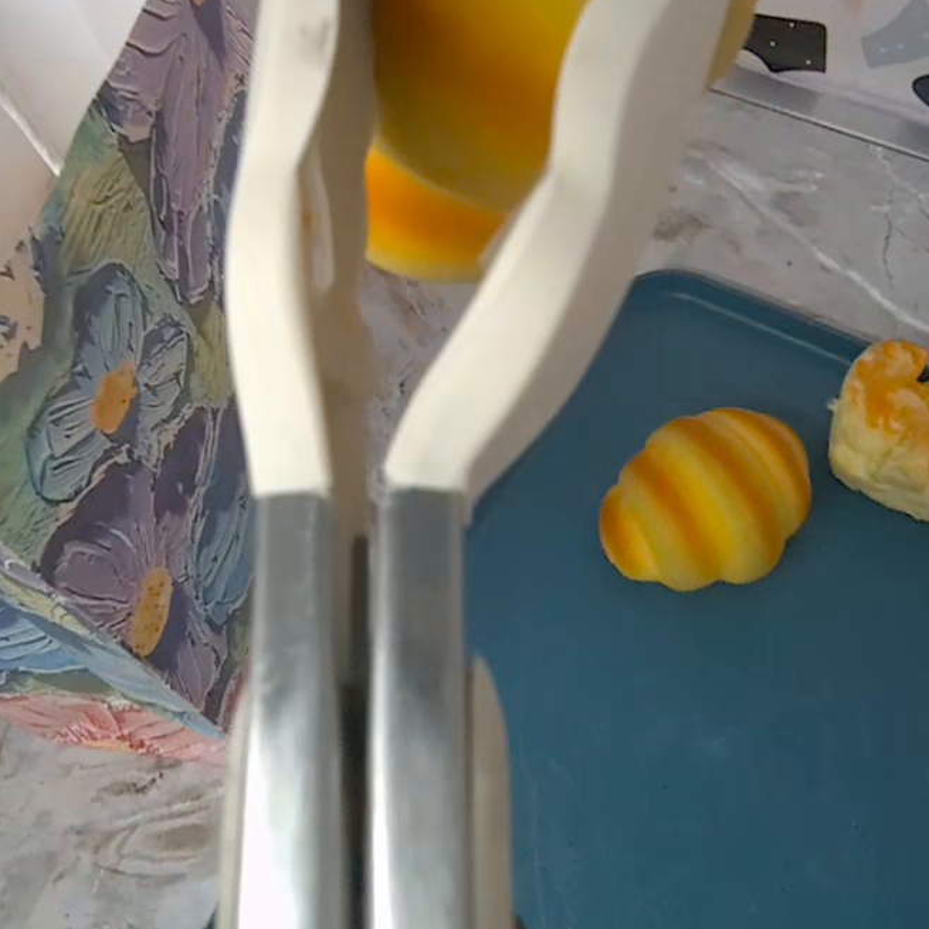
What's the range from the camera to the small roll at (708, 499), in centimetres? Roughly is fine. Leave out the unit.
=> 38
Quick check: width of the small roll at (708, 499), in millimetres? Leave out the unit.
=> 84
